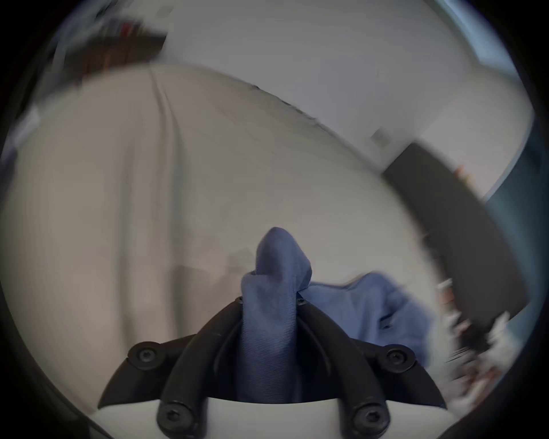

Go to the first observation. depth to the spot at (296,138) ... 527mm
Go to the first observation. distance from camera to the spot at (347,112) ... 980mm
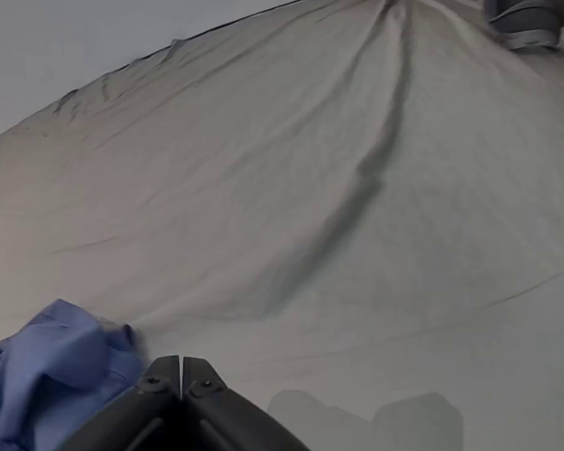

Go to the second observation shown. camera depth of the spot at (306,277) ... 256mm
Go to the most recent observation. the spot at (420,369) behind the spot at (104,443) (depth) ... 132mm
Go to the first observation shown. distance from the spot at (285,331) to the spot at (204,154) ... 295mm
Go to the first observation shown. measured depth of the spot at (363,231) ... 330mm
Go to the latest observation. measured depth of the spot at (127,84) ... 915mm
